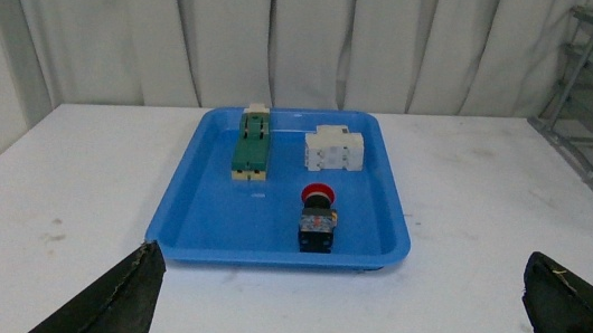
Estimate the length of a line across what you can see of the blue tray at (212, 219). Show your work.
True size ~ 26.1 cm
Edge pixels: (170, 183), (396, 192)
Size in pixels = sqrt((396 - 170)**2 + (192 - 183)**2) = 226 px
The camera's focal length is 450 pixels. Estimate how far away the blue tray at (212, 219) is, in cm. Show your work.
Distance = focal length * true size / size in pixels = 450 * 26.1 / 226 = 52.0 cm
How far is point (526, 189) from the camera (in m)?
0.58
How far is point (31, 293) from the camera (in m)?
0.42
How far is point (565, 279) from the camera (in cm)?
8.7
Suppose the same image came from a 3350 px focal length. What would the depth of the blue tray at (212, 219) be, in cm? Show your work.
Distance = focal length * true size / size in pixels = 3350 * 26.1 / 226 = 386.9 cm
